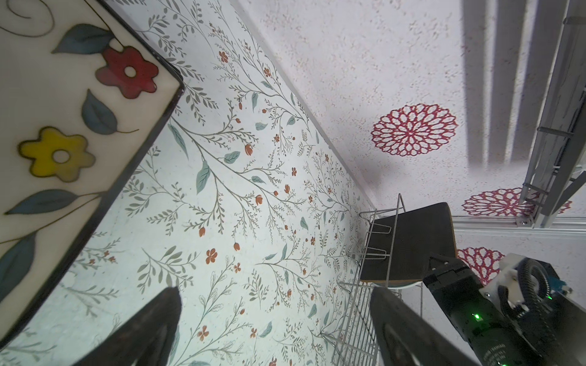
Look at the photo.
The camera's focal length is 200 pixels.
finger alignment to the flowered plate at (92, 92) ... 5 in to the left / 3 in up.
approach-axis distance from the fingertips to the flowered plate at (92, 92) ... 4 in.
